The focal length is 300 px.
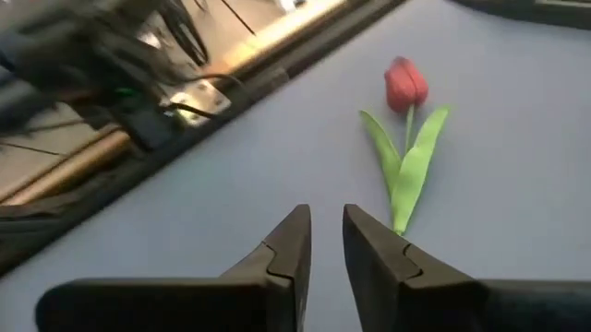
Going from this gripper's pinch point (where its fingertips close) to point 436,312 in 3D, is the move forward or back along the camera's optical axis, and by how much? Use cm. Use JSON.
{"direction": "back", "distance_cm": 6.4}

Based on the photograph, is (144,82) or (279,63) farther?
(279,63)

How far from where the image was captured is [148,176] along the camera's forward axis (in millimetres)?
312

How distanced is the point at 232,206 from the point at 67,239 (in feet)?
0.583

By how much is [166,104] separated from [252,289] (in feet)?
1.047

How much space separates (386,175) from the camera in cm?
22.0

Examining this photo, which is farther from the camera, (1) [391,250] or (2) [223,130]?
(2) [223,130]

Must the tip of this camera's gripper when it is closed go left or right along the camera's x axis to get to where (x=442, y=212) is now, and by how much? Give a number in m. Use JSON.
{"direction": "right", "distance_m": 0.083}

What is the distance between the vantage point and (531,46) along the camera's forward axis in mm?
270

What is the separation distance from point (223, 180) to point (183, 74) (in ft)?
0.546

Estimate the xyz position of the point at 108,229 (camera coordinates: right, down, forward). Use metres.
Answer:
(-0.182, 0.058, 0.280)

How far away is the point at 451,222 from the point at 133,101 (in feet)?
0.956

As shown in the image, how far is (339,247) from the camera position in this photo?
0.199m

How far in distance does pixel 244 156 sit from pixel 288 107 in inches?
2.93

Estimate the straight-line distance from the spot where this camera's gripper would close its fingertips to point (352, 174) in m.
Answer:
0.131

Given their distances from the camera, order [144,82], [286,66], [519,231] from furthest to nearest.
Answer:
1. [286,66]
2. [144,82]
3. [519,231]

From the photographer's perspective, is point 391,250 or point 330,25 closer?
point 391,250

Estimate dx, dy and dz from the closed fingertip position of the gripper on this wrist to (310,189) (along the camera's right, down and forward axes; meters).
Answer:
(-0.002, -0.001, 0.129)

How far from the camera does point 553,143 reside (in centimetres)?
20.1

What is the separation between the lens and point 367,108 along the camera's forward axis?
281 mm

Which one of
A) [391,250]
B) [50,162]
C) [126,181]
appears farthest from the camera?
[50,162]

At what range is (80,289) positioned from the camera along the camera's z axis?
3.4cm

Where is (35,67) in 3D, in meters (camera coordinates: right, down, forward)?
(-0.208, -0.079, 0.231)

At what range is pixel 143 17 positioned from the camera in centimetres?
30.1

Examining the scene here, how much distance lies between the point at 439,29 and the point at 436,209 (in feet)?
0.767

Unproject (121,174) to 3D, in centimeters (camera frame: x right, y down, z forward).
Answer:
(-18.7, 0.7, 31.0)

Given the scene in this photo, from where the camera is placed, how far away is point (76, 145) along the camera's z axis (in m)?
0.405
